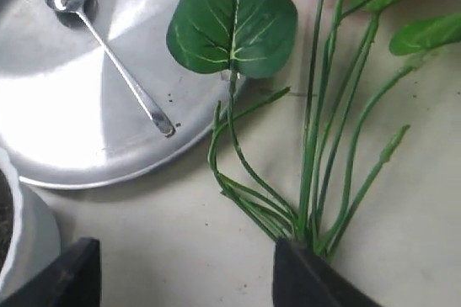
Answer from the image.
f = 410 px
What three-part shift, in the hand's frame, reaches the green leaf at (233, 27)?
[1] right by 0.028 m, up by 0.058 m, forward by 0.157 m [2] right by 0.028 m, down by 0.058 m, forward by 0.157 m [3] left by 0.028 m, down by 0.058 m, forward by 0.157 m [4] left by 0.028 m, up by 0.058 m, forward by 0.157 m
[1] right by 0.028 m, up by 0.058 m, forward by 0.157 m

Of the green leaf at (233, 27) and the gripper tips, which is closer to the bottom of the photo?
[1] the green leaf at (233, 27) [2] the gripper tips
[2] the gripper tips

